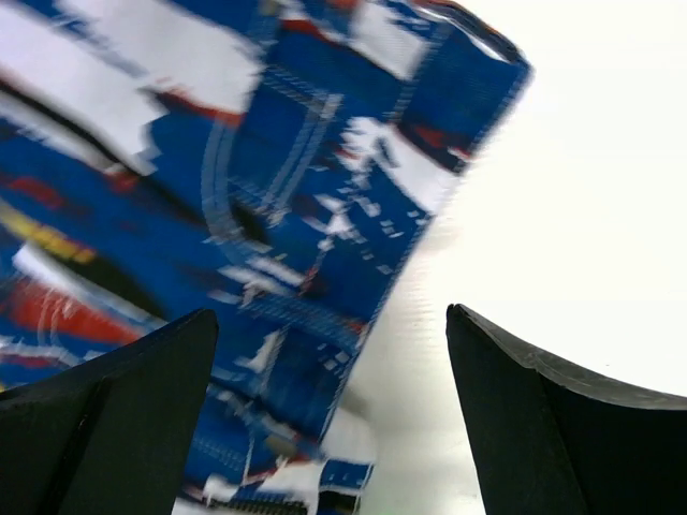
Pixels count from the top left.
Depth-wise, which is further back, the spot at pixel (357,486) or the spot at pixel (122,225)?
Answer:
Comparing how far the spot at pixel (357,486) and the spot at pixel (122,225) are from the camera, the farther is the spot at pixel (357,486).
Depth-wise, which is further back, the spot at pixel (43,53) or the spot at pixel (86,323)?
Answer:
Comparing how far the spot at pixel (43,53) and the spot at pixel (86,323) are from the camera, the farther is the spot at pixel (86,323).
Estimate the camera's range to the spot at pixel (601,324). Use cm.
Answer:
The scene depth at the spot at pixel (601,324) is 21.9 cm.
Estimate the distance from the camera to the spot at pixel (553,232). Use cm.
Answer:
Seen from the camera, the spot at pixel (553,232) lies at a depth of 20.8 cm.
